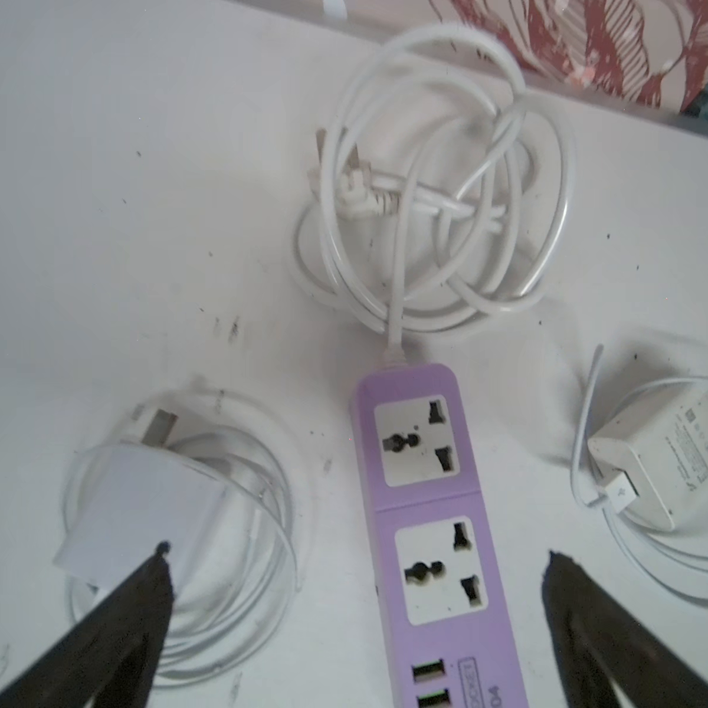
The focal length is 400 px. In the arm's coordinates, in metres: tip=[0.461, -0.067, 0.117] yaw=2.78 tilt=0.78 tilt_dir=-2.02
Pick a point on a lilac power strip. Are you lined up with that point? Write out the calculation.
Lilac power strip: at (452, 655)
Going straight down, the gripper lands at: (329, 527)
Offset right in the picture: about 0.049 m
Offset up in the picture: about -0.042 m
Picture right, in the arm's axes = (cos(yaw), sin(yaw)) = (cos(2.78), sin(2.78)) = (-0.935, 0.354)
Picture up, in the arm's axes = (-sin(yaw), cos(yaw)) = (-0.354, -0.935)
Move = offset right * picture right + offset up * picture up = 0.049 * (-0.935, 0.354) + (-0.042) * (-0.354, -0.935) = (-0.031, 0.057) m
New position = tip + move = (0.461, -0.067) + (-0.031, 0.057) = (0.430, -0.010) m
Distance to move = sqrt((-0.031)^2 + 0.057^2) = 0.065 m
Lined up (within 0.02 m)? 0.065 >= 0.02, so no
